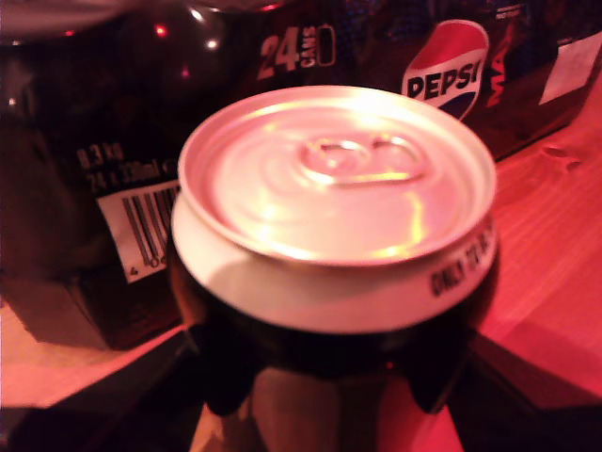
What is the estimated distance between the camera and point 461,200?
70 millimetres

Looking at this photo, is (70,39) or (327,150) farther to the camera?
(70,39)

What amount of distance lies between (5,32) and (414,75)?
14.9 centimetres

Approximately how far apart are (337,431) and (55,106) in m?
0.100

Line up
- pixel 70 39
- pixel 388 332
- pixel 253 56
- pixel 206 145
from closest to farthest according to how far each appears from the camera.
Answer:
pixel 388 332 → pixel 206 145 → pixel 70 39 → pixel 253 56

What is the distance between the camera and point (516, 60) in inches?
9.05

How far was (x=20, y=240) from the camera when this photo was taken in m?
0.126

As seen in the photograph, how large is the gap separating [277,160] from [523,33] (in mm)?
207

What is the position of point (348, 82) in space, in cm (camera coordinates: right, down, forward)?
(1.6, -5.8, 16.6)

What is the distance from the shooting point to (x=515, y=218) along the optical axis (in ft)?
0.808

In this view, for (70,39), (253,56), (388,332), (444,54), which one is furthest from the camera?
(444,54)

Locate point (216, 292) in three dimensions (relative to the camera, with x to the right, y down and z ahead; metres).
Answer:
(-0.014, 0.009, 0.065)

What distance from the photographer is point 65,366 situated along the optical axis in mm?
165

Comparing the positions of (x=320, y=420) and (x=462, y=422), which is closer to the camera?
(x=320, y=420)

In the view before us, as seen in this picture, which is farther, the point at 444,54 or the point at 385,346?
the point at 444,54

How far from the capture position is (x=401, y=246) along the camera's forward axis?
0.201 feet

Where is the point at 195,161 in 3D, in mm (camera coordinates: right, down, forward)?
(-21, -13, 79)

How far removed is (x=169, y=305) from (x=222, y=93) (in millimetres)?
84

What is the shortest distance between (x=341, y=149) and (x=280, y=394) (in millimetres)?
44

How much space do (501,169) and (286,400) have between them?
0.848ft

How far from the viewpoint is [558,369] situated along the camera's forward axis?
17.7cm

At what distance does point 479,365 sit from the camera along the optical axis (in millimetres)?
97

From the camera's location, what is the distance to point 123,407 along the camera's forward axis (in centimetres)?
8.1
